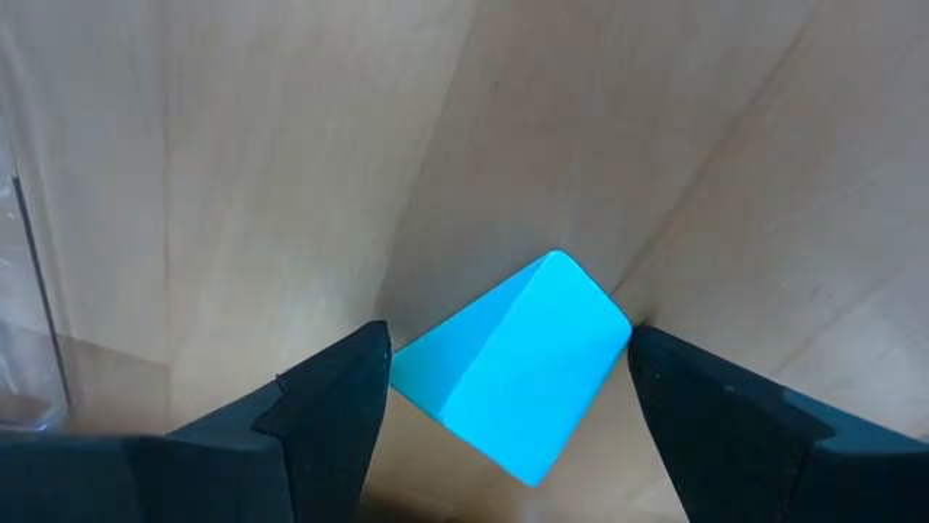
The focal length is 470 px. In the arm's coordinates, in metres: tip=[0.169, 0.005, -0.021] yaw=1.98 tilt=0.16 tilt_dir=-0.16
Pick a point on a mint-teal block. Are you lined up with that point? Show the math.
Mint-teal block: pixel (511, 369)
Where the gripper would land: (512, 349)
Gap right in the image: about 0.000 m
Gap up in the image: about 0.005 m, ignoring height (the point only appears below the landing spot because of the viewpoint)
Image right, in the arm's axes = (cos(yaw), sin(yaw)) = (cos(1.98), sin(1.98)) = (-0.398, 0.917)
Image up, in the arm's axes = (-sin(yaw), cos(yaw)) = (-0.917, -0.398)
Move = gap right * image right + gap up * image up = 0.000 * (-0.398, 0.917) + 0.005 * (-0.917, -0.398) = (-0.005, -0.002) m
New position = tip + move = (0.169, 0.005) + (-0.005, -0.002) = (0.164, 0.003) m
Distance to move = sqrt((-0.005)^2 + (-0.002)^2) = 0.005 m
Lined up (within 0.02 m)? 0.005 < 0.02, so yes
